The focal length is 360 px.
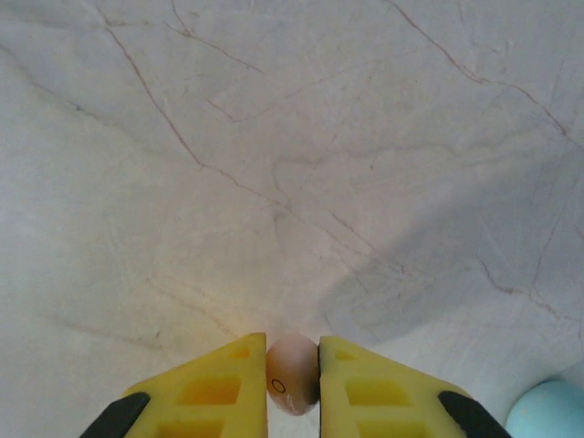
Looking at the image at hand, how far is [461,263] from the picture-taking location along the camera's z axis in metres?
0.11

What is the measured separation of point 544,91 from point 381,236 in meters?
0.06

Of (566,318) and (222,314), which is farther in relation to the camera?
(566,318)

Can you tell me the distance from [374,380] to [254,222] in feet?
0.14

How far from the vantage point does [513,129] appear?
10.0cm

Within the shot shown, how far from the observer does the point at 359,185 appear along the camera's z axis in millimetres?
93

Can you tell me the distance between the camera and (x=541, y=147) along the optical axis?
4.15 inches

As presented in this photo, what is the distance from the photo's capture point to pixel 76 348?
86 millimetres

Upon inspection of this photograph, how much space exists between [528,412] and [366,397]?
114 millimetres

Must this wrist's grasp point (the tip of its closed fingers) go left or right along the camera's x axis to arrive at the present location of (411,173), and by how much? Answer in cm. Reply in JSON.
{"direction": "right", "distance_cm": 3.2}

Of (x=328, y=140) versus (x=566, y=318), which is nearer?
(x=328, y=140)

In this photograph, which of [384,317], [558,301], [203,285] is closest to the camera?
[203,285]

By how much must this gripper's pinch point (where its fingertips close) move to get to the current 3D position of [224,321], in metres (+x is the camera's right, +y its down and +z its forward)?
(-0.018, -0.008, 0.003)

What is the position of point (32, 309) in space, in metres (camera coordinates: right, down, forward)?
(-0.058, 0.020, 0.080)

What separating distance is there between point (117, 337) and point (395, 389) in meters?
0.07

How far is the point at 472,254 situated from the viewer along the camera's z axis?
0.11 meters

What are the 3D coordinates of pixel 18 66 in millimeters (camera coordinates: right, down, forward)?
(-49, -28, 64)

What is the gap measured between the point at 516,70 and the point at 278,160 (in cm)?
6.8

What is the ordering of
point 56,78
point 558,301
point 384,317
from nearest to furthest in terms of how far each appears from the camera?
point 56,78 → point 384,317 → point 558,301

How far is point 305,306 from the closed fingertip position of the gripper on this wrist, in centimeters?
1.4

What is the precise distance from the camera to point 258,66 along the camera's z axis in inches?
2.99

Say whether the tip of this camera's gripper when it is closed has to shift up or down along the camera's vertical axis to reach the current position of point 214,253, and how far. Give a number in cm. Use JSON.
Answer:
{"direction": "up", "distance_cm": 2.7}

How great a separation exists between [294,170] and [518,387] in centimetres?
13.7

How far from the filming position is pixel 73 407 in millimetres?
92

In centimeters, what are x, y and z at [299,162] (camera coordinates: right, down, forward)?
(0.3, -1.4, 8.6)

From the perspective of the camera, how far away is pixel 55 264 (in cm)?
7.8

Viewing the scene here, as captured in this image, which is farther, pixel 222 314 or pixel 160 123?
pixel 222 314
